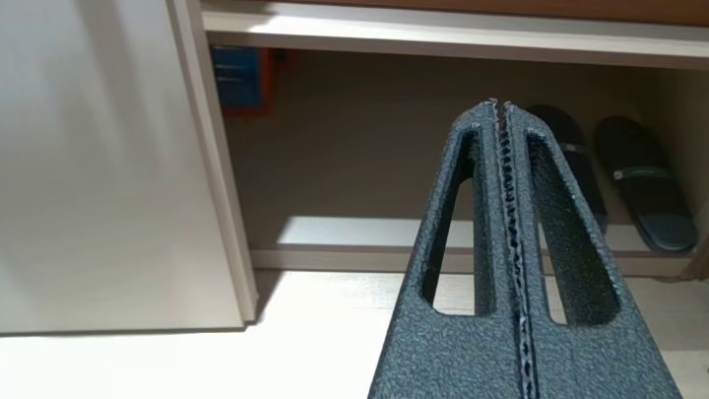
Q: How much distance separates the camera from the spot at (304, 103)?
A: The camera sees the spot at (304, 103) at a depth of 112.5 cm.
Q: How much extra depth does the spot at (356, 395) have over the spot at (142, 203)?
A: Measured from the camera, the spot at (356, 395) sits behind the spot at (142, 203) by 12.7 cm.
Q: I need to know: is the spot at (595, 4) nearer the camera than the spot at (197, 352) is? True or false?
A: True.
